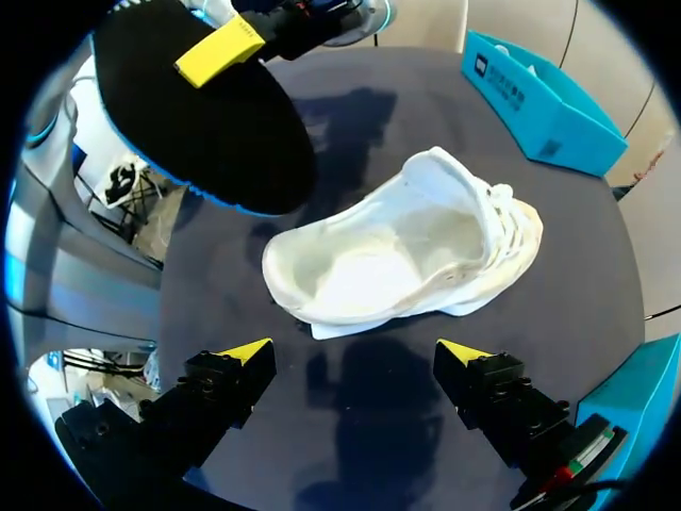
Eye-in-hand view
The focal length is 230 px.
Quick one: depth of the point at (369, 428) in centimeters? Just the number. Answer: 18.8
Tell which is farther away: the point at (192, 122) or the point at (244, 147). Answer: point at (244, 147)
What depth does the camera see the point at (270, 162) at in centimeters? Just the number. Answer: 9.2
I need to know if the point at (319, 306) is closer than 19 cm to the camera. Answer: Yes
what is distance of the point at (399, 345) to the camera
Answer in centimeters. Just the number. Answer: 21.5
